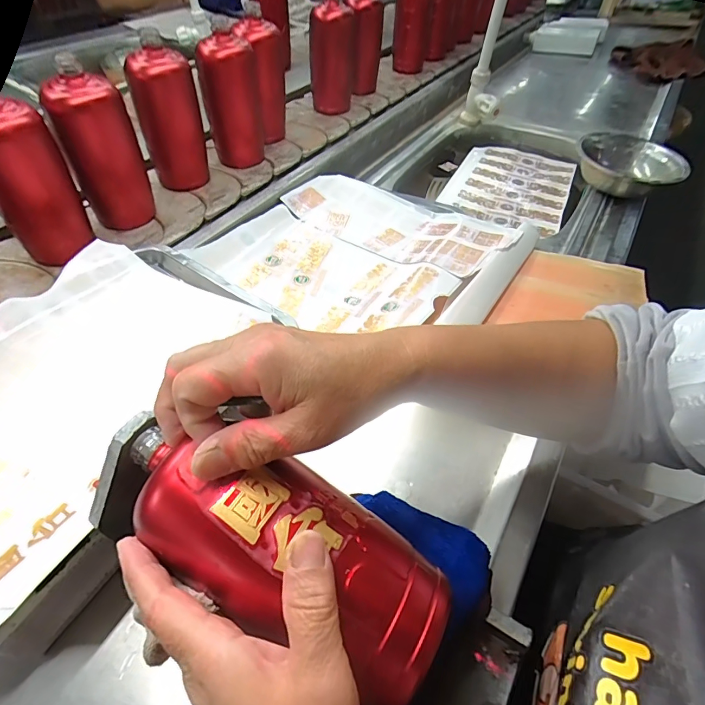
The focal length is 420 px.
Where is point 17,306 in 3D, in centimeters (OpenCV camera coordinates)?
(-32.7, -4.5, 40.8)

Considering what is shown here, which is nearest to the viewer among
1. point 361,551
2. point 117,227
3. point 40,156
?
point 361,551

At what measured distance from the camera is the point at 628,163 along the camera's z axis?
2.260ft

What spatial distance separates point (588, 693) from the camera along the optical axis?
198mm

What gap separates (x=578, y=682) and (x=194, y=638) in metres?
0.183

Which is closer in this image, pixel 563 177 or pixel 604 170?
pixel 604 170

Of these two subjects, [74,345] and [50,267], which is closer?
[74,345]

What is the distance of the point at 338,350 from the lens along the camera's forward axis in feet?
0.682

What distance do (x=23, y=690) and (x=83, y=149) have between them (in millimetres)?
519

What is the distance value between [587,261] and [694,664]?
1.594 ft

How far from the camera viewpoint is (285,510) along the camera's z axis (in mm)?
206

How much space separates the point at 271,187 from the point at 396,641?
0.606 metres

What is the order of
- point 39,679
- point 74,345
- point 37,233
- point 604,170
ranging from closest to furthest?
point 39,679, point 74,345, point 37,233, point 604,170

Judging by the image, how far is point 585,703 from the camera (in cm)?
19.6

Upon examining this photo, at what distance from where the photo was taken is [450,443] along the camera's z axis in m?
0.378

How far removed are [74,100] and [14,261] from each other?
0.677 ft

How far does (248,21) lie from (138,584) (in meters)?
0.800

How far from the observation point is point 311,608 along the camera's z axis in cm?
17.0

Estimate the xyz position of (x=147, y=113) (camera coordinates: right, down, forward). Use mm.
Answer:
(-280, -326, 571)

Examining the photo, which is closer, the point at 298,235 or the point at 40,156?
the point at 40,156

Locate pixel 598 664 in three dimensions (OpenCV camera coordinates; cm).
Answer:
(11.9, 15.1, 20.3)

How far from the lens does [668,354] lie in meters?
0.256

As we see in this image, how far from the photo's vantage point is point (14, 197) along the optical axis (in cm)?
45.5
